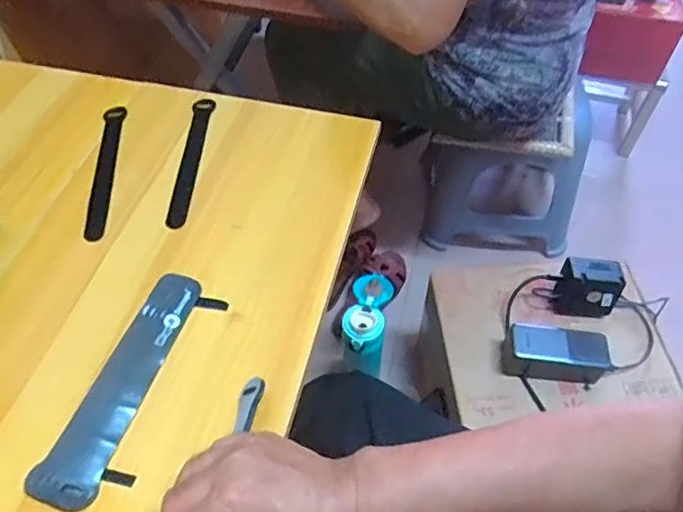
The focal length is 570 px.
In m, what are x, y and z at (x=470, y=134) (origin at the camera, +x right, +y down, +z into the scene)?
(0.205, -0.193, 0.892)

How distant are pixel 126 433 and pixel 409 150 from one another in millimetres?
1166

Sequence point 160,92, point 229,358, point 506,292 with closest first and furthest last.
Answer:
1. point 229,358
2. point 160,92
3. point 506,292

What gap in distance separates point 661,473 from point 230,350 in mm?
331

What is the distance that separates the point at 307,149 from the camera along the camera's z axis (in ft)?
2.114

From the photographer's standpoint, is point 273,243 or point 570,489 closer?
point 570,489

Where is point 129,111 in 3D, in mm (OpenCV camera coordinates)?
(-244, -168, 681)

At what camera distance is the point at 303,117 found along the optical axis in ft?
2.212

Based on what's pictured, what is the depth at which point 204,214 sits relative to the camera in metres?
0.581

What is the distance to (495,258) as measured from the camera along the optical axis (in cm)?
118.1

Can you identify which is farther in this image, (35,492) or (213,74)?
(213,74)

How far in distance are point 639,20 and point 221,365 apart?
1117 mm

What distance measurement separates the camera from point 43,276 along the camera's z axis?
0.530m

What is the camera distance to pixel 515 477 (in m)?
0.358

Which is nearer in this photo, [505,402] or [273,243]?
[273,243]

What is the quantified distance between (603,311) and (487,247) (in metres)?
0.392

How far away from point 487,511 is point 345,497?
9.2 centimetres

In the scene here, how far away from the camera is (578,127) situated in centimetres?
97.7

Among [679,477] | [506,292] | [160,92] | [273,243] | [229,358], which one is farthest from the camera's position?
[506,292]

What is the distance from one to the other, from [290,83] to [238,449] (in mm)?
744

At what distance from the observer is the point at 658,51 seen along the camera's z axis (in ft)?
3.679

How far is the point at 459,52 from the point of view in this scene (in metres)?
0.788

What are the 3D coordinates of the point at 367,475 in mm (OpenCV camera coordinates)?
(17, 144, 372)
